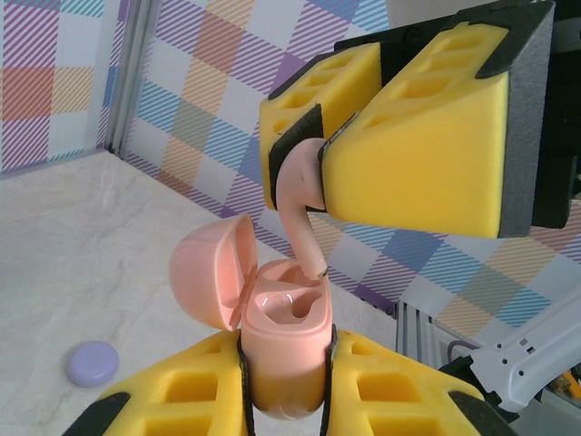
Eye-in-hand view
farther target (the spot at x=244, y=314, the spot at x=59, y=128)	spot at x=59, y=128
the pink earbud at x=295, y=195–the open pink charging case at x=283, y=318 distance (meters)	0.028
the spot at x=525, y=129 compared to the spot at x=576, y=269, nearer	spot at x=525, y=129
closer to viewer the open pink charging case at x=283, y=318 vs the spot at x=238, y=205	open pink charging case at x=283, y=318
